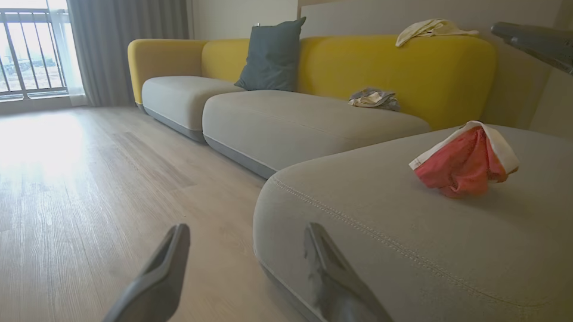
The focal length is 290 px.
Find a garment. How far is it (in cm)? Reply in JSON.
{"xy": [462, 161], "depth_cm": 47.7}
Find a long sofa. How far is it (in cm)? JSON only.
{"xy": [293, 117], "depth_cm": 117.5}
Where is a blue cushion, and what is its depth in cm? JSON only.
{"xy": [271, 54], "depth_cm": 177.8}
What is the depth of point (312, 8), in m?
1.900
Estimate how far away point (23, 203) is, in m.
1.236
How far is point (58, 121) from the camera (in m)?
2.532
